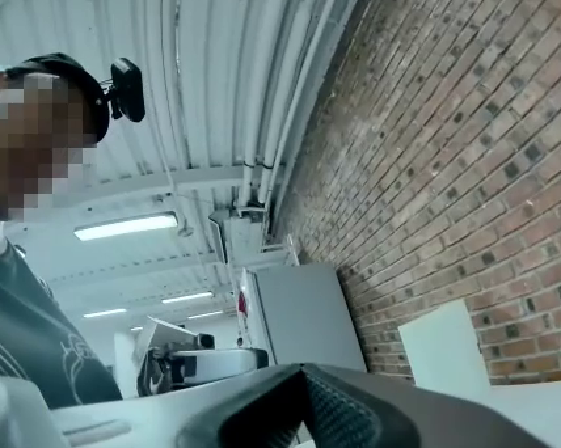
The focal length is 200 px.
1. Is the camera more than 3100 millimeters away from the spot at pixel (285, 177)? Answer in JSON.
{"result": false}
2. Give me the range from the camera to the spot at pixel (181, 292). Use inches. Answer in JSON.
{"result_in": 161.7}
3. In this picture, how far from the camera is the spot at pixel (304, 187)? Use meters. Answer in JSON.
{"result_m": 1.691}
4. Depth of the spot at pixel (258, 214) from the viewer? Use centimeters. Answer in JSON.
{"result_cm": 252.1}
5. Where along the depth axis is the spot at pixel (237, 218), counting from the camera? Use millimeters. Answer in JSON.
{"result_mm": 2478}
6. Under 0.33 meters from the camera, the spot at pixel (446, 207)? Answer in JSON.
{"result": false}
